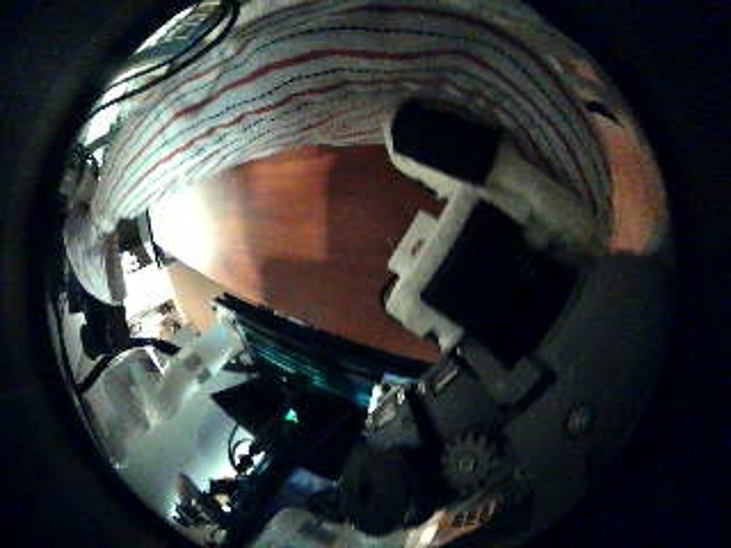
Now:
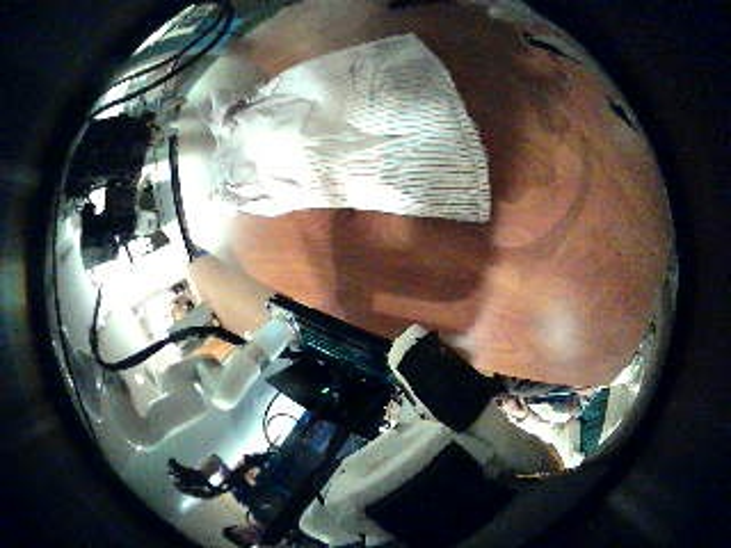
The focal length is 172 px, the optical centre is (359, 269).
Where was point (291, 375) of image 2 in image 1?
[239, 393]
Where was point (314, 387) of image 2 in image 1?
[265, 406]
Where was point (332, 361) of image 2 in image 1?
[286, 377]
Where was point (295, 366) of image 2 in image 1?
[252, 383]
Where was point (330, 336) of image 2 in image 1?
[276, 342]
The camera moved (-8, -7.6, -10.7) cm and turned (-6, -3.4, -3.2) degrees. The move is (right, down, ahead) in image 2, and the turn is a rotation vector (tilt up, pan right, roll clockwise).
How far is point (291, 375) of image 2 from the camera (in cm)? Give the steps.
Same point in image 1: (239, 393)
Lens distortion: too large to triangulate
Depth by eye ≈ 50.2 cm
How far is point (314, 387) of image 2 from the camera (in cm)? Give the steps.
Same point in image 1: (265, 406)
Lens distortion: too large to triangulate
Depth by eye ≈ 48.3 cm
